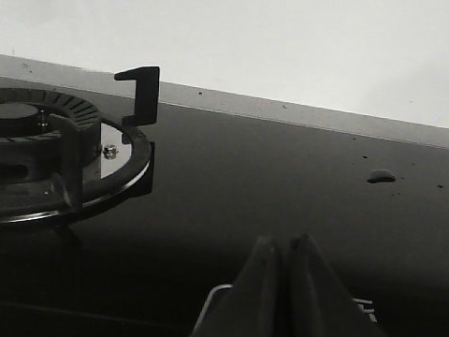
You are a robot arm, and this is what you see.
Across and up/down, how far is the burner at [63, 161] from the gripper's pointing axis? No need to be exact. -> Move the gripper 12 cm to the left and 3 cm down.
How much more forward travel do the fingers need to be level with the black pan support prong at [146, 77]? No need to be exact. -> Approximately 28 cm.
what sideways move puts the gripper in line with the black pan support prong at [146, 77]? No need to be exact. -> Roughly 11 cm to the left.
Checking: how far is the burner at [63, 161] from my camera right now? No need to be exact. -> It's 26 cm away.
